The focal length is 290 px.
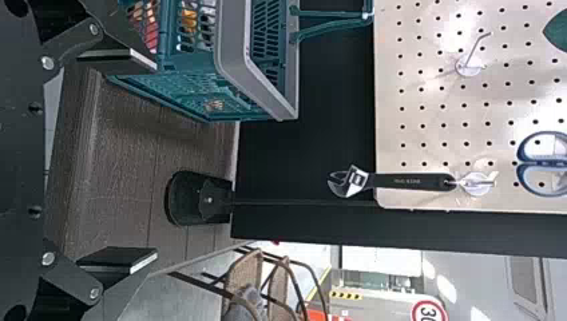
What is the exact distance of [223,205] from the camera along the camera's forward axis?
1.630 feet

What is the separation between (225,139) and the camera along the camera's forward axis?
1.752ft

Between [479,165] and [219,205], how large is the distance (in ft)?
1.308

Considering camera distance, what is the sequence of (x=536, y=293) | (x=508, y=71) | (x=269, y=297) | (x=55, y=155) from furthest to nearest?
(x=536, y=293) → (x=269, y=297) → (x=508, y=71) → (x=55, y=155)

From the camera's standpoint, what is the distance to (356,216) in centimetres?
46.3

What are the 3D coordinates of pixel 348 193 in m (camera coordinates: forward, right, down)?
(0.363, 0.075, 0.043)

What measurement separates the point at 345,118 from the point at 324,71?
3.81 inches

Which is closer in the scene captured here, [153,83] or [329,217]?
[153,83]

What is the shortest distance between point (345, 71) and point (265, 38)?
0.498ft

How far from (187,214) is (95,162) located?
0.157m

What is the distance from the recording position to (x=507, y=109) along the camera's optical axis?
15.95 inches

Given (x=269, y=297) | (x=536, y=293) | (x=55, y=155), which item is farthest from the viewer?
(x=536, y=293)

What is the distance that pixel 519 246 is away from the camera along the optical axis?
1.298ft

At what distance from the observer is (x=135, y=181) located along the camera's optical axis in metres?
0.324

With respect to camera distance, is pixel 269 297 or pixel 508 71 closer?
pixel 508 71

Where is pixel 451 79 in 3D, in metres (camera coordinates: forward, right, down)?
(0.433, 0.245, -0.120)

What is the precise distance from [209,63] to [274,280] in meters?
1.723

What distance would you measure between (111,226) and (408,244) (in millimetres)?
391

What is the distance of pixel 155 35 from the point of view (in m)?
0.271

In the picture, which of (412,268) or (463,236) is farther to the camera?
(412,268)

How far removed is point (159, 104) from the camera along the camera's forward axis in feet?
1.198

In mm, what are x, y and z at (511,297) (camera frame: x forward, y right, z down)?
(3335, 2586, 1605)

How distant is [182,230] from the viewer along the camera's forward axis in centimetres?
40.7
